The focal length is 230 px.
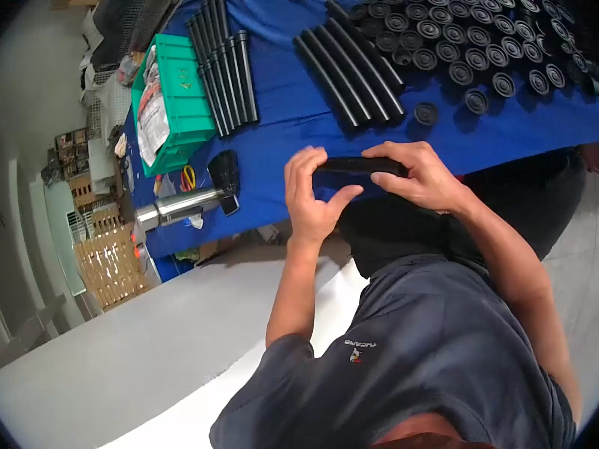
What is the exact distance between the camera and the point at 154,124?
1.596 feet

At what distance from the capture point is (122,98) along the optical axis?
2.035 meters

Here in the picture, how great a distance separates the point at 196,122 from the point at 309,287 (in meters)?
0.463

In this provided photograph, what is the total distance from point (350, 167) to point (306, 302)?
0.793 feet

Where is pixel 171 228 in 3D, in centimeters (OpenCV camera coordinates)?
(-56.5, 1.7, 90.2)

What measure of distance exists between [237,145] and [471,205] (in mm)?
503

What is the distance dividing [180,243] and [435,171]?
0.949m

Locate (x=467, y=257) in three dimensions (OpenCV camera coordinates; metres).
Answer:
(0.315, 0.061, 0.340)

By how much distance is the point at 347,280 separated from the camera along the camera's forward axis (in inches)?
33.32

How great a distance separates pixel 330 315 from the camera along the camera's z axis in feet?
2.453

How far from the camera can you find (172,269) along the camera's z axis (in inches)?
54.55

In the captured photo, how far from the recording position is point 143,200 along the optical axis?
3.818ft

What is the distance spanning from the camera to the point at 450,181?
0.796 ft

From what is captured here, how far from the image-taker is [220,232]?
684 millimetres

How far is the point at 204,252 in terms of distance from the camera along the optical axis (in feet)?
4.328

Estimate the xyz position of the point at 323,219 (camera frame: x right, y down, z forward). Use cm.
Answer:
(3.4, -0.7, 32.1)

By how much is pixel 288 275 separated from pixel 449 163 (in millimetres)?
311
